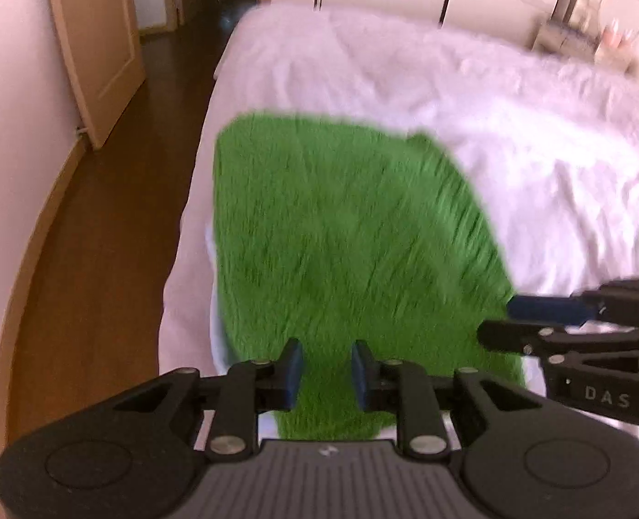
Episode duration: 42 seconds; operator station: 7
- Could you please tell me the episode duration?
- The episode duration is 42 seconds.
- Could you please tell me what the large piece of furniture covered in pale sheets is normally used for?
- Sleeping or resting
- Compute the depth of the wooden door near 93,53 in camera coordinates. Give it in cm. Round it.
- From the lens, the wooden door near 93,53 is about 102 cm away.
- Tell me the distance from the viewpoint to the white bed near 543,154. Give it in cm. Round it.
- Measured from the camera, the white bed near 543,154 is 53 cm away.
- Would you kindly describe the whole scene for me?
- A fuzzy green piece of fabric lies spread out on a bed with pale sheets, in a room with a brown floor and an open door at the upper left. Black gripper jaws are in the foreground, and another black gripper reaches in from the right.
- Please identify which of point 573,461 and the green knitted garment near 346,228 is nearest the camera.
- Of point 573,461 and the green knitted garment near 346,228, the camera is closer to point 573,461.
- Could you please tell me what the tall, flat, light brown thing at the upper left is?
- An open door
